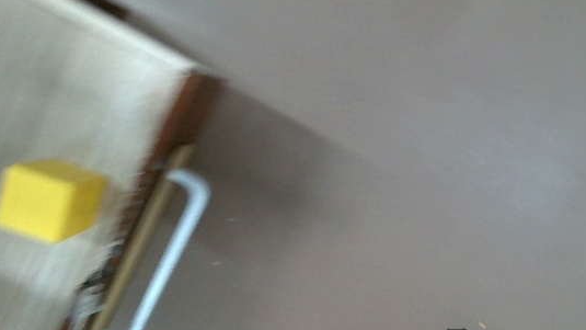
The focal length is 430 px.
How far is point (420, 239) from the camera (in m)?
0.479
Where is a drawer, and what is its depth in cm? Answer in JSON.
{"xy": [95, 97], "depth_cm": 35.1}
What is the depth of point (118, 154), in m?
0.359
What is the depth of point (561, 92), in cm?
45.5
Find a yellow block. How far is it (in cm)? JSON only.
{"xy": [48, 197], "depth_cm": 31.2}
